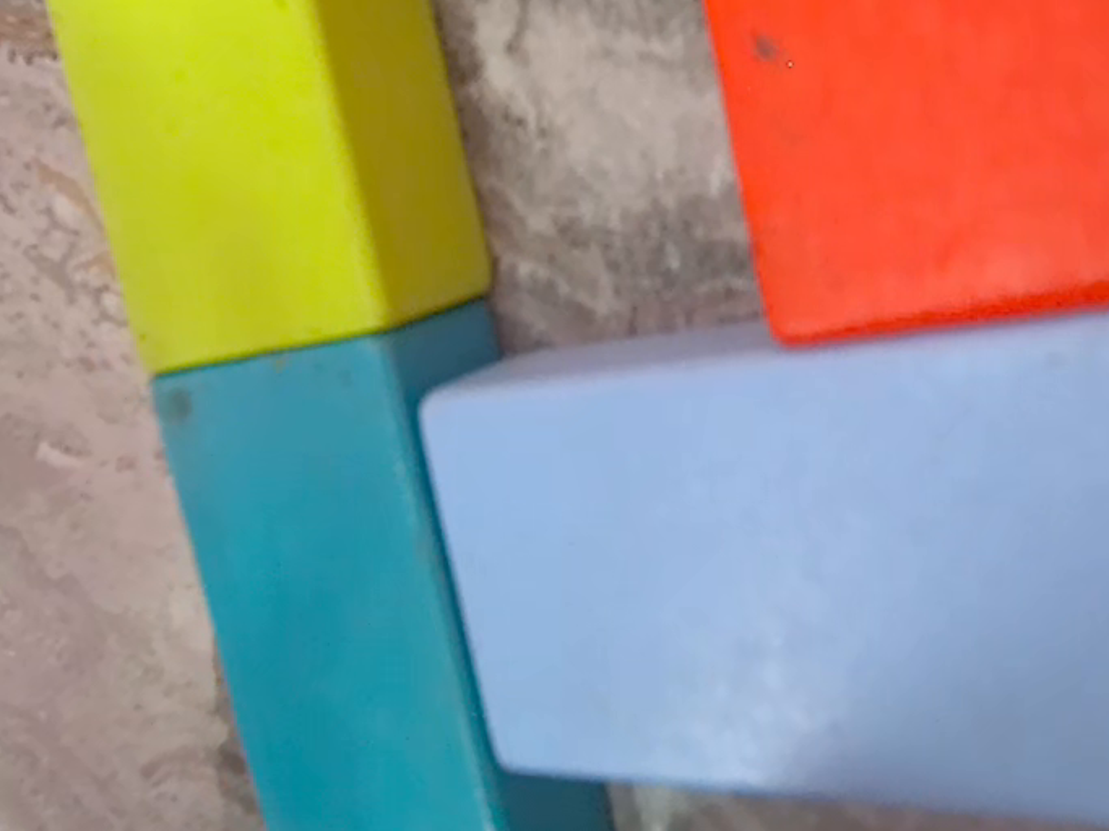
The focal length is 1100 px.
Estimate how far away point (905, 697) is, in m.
0.068
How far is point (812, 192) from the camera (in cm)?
6.4
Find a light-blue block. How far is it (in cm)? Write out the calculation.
Position in the image: (963, 567)
Opposite edges: (888, 338), (937, 808)
Apparent span = sqrt((937 - 888)^2 + (808 - 338)^2) = 473 px
Physical span: about 2.8 cm
Depth = focal length * physical span / apparent span = 1100 * 2.8 / 473 = 6.5 cm
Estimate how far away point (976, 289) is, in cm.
6.1
